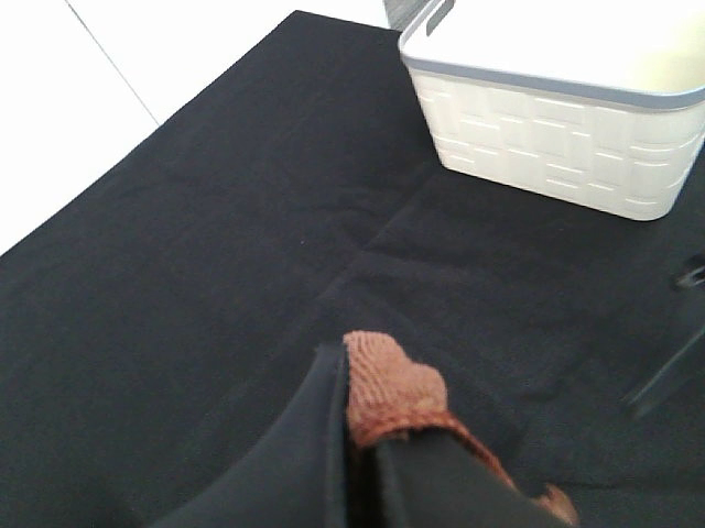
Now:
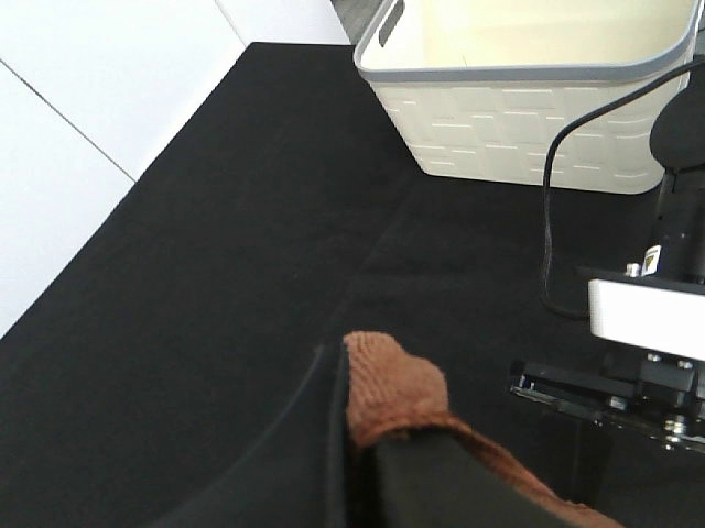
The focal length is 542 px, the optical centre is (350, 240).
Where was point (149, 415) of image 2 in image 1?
[139, 348]
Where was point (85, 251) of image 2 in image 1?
[99, 184]
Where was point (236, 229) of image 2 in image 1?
[251, 188]
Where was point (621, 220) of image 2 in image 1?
[624, 243]
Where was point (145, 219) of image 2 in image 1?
[163, 163]
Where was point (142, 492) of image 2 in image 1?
[122, 419]
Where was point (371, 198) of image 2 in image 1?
[388, 181]
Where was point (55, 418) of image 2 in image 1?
[47, 337]
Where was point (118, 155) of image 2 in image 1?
[146, 98]
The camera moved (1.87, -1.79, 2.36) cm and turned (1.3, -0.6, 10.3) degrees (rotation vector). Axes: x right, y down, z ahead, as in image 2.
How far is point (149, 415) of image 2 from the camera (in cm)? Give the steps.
In image 1: (139, 348)
Lens distortion: small
Corrected for the turn = (139, 348) rotated by (-1.3, 0.6, -10.3) degrees = (168, 396)
Parallax in x = 168 − 149 = 19 px
Pixels from centre = 168 − 350 = -182 px
Depth = (focal length × move right − pixels from centre × move ahead) / parallax = (542 × 1.87 − (-182) × 2.36) / 19 = (1013.54 − (-429.52)) / 19 = 1443.06 / 19 = 76.0 cm
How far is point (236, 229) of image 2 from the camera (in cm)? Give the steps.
In image 1: (251, 188)
Lens distortion: small
Corrected for the turn = (251, 188) rotated by (-1.3, 0.6, -10.3) degrees = (250, 218)
Parallax in x = 250 − 236 = 14 px
Pixels from centre = 250 − 350 = -100 px
Depth = (focal length × move right − pixels from centre × move ahead) / parallax = (542 × 1.87 − (-100) × 2.36) / 14 = (1013.54 − (-236)) / 14 = 1249.54 / 14 = 89.3 cm
